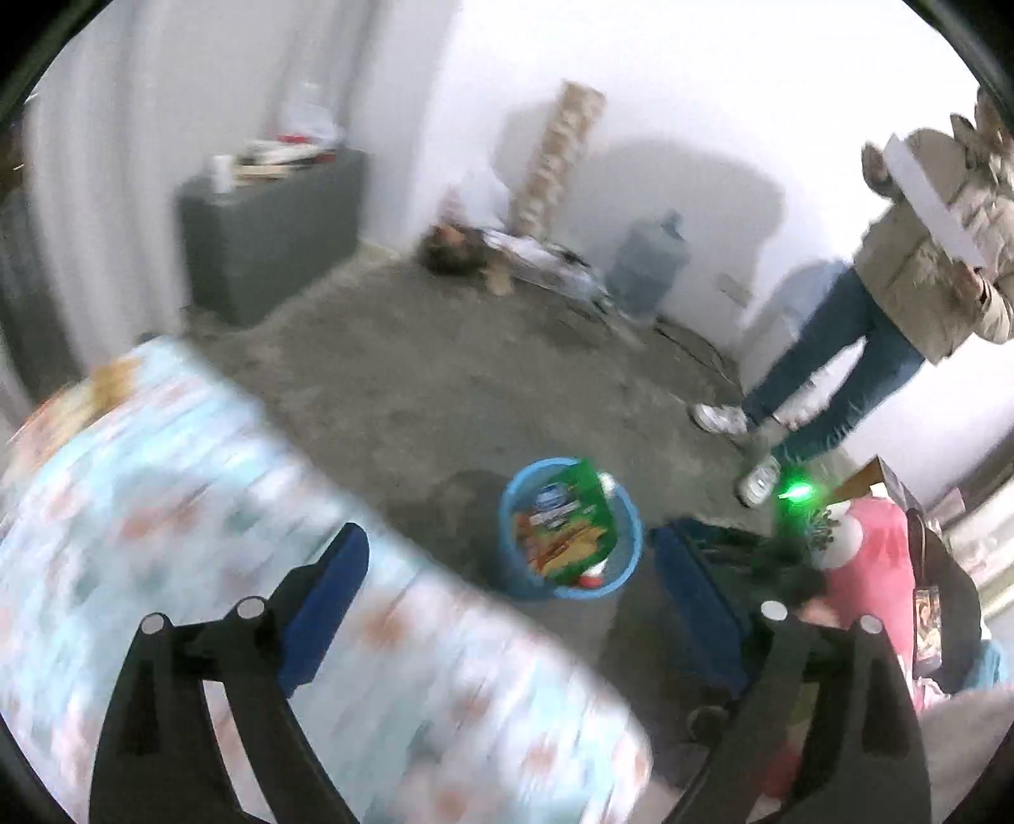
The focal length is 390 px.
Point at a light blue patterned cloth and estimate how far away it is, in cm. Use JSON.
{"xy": [442, 710], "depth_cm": 18.8}
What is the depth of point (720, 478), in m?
1.101
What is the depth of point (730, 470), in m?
1.140
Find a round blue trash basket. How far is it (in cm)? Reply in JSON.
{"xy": [540, 470], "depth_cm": 65.0}
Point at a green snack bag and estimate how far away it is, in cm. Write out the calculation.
Location: (568, 533)
Edge pixels: (527, 555), (606, 498)
Apparent size = sqrt((606 - 527)^2 + (555 - 498)^2) = 97 px
True size ≈ 14.6 cm
Distance = focal length * true size / apparent size = 390 * 14.6 / 97 = 58.7 cm
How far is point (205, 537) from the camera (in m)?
0.205
